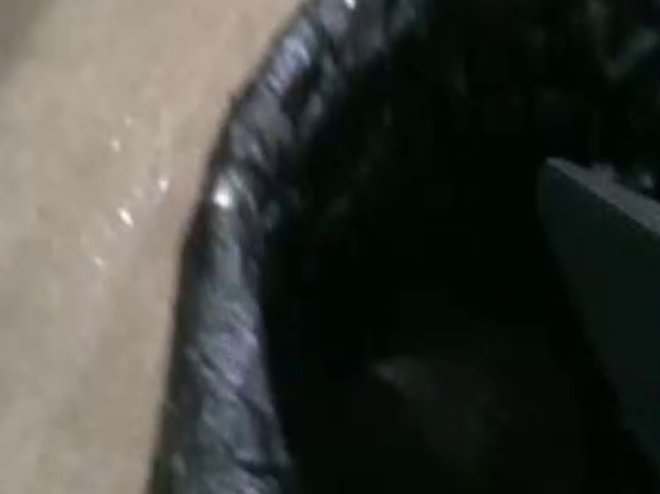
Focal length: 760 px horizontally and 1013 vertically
### In the actual world, the spot at column 42, row 158 is how far from the spot at column 127, row 460 (centimetres)? Return JSON.
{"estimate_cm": 16.8}

### Could you tell me how far apart the spot at column 175, row 25 and the spot at column 133, row 460 really are (centimetres)? Return JSON.
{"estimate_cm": 25.4}

### Estimate depth: the spot at column 175, row 25. In centimetres, please. Return JSON.
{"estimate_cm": 54.9}

### ok so the spot at column 153, row 189 and the spot at column 133, row 460, which one is further away from the camera in this shot
Return JSON.
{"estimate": "spot at column 153, row 189"}

### The spot at column 42, row 158 is less than 90 cm from camera, true? Return JSON.
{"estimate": true}

